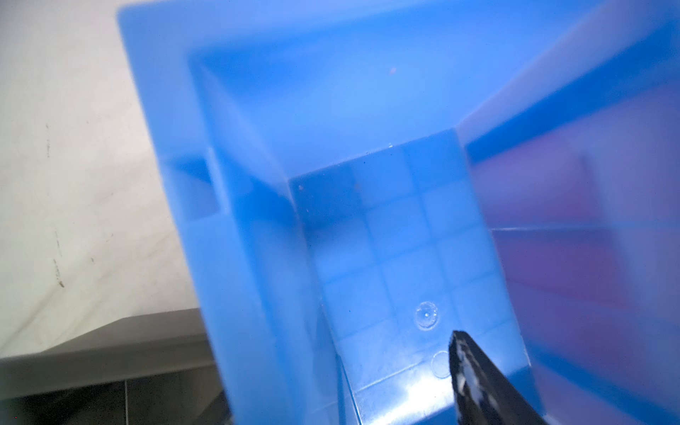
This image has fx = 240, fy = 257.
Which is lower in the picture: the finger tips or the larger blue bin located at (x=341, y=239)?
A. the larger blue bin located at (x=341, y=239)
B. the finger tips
B. the finger tips
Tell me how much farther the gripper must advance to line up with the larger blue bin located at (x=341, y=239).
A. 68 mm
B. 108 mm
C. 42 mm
A. 68 mm
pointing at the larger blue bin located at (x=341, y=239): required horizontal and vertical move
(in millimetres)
Left by 7 mm and up by 5 mm
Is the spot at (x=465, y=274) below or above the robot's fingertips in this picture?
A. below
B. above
B. above
